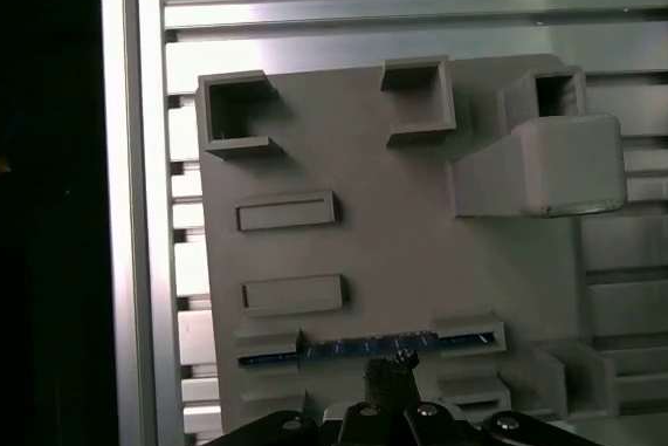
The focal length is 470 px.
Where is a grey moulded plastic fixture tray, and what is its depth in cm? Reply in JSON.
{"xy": [357, 184], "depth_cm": 26.7}
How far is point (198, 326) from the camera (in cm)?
27.0
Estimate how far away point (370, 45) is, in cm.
27.6
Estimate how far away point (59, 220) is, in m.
1.065
